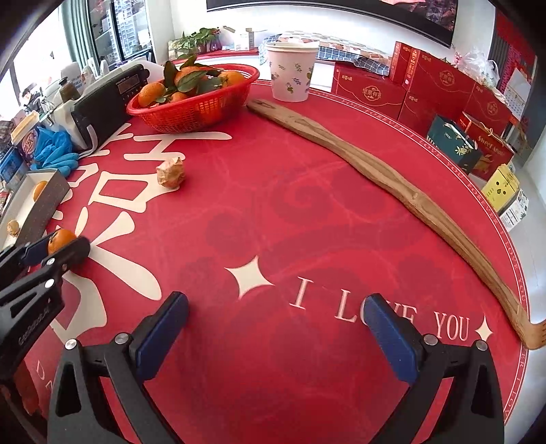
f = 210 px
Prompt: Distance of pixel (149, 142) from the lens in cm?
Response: ~20.5 centimeters

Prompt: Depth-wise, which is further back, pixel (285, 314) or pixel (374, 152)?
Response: pixel (374, 152)

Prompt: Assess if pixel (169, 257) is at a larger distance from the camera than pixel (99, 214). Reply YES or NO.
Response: NO

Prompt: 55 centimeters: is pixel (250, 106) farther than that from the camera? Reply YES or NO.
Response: NO

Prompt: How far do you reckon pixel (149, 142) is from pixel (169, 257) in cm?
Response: ~16.9 centimeters

